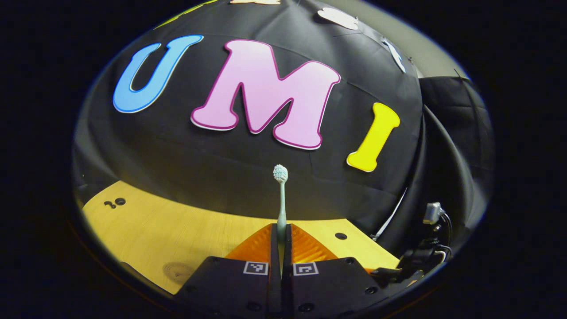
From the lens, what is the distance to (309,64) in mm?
314

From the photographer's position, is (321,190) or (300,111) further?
(321,190)

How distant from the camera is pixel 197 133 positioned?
314mm

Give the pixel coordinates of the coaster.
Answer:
[177, 271]

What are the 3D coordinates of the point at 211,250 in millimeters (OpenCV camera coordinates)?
(-174, 248, 257)

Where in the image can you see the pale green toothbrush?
[281,195]

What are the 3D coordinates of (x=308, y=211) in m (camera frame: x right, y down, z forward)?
(0.100, 0.204, 0.496)

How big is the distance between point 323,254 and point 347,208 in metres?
0.561

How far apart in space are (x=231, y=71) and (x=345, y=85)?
0.347 m

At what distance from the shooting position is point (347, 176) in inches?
18.79

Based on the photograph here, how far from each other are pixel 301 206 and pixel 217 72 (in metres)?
0.537

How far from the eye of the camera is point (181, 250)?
21.0 cm

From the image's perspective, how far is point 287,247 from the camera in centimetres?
8.0

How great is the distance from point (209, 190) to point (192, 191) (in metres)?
0.064

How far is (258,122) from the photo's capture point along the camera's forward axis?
342mm

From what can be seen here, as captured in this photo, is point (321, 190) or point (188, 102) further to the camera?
point (321, 190)

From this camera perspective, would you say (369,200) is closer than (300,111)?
No

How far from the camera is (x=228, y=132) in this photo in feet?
1.103

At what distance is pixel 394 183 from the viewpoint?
58.1cm
